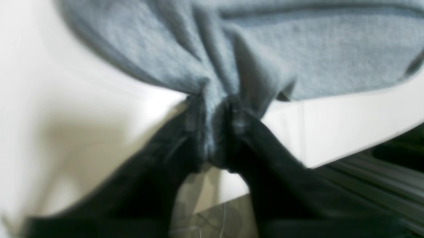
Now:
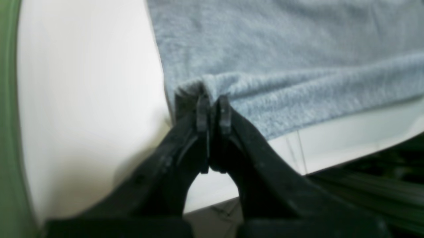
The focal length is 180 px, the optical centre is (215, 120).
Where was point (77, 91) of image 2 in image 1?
out of view
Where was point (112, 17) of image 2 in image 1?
out of view
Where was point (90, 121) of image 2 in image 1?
out of view
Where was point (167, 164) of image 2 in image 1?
on the gripper
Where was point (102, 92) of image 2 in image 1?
out of view
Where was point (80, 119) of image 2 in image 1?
out of view
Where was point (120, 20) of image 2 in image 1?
out of view
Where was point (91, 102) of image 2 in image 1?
out of view
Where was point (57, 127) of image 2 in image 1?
out of view
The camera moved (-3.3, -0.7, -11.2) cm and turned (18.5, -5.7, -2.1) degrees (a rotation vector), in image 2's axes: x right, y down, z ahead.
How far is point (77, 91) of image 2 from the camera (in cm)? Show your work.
In image 1: out of view, so can't triangulate
Depth by eye ≈ 17.6 cm
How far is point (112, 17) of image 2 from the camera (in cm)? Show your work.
In image 1: out of view, so can't triangulate
Depth by eye ≈ 19.0 cm
